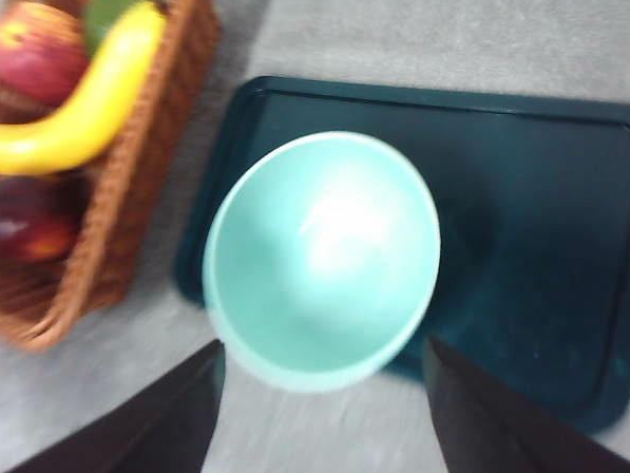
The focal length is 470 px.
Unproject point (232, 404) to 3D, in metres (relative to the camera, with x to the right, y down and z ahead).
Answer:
(-0.050, 0.103, 0.291)

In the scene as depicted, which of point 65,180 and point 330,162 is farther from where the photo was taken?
point 65,180

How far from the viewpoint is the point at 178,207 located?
34.3 centimetres

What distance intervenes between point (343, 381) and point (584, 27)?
0.754 ft

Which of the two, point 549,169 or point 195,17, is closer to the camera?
point 549,169

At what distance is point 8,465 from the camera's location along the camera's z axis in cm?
34.8

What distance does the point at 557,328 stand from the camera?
0.746ft

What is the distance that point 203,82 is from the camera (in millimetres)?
361

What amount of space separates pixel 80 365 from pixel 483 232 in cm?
28.8

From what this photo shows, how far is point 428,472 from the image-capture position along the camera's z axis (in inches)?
9.40

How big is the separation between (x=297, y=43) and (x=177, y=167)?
123 mm

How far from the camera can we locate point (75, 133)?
33.6 cm

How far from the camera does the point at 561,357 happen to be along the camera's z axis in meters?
0.224

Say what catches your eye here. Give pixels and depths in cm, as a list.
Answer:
- plum (23, 221): 31.1 cm
- apple (38, 54): 33.8 cm

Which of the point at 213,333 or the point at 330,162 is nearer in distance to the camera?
the point at 330,162

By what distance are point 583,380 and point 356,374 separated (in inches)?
4.20

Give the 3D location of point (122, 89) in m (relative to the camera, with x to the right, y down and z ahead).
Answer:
(-0.128, -0.099, 0.323)

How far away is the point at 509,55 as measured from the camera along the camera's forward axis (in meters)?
0.273
